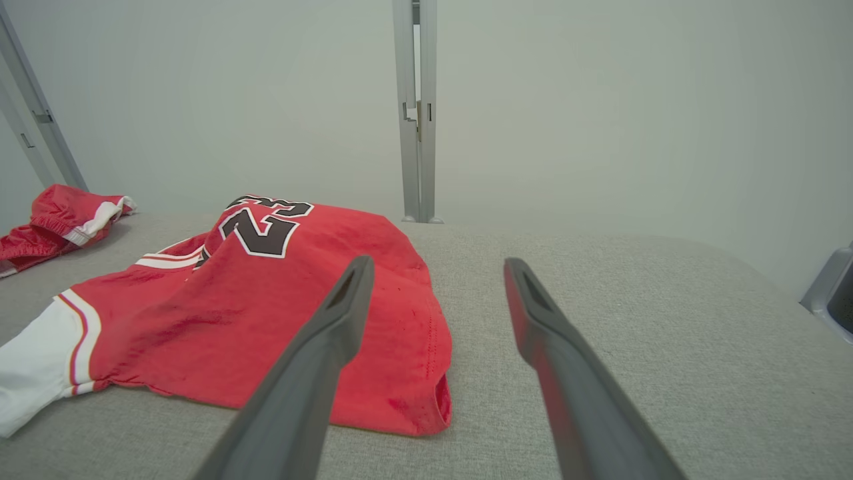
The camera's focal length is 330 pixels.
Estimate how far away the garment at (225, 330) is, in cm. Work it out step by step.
Actual size ≈ 16.1 cm
Endpoints: (225, 210), (225, 406)
Apparent size = 406 − 210 = 196 px
Distance from the camera = focal length × actual size / apparent size = 330 × 16.1 / 196 = 27.1 cm
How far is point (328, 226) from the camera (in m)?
0.299
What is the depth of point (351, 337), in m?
0.083
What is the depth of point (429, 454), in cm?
20.4
